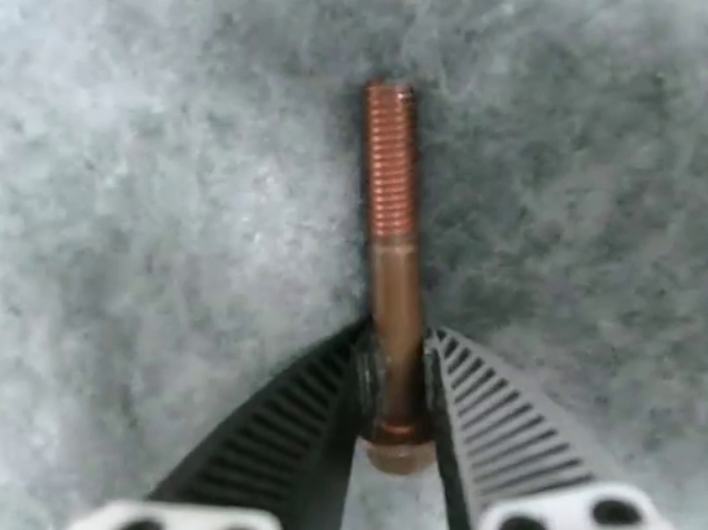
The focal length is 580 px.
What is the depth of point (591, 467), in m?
0.08
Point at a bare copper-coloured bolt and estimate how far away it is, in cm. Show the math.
Pixel: (402, 450)
Edge pixels: (398, 84), (401, 473)
Size in pixels = √((401 − 398)² + (473 − 84)²) = 389 px
Real size ≈ 7.5 cm
Depth = focal length × real size ÷ size in pixels = 580 × 7.5 ÷ 389 = 11.2 cm
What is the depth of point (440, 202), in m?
0.10
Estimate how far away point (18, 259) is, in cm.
11.7
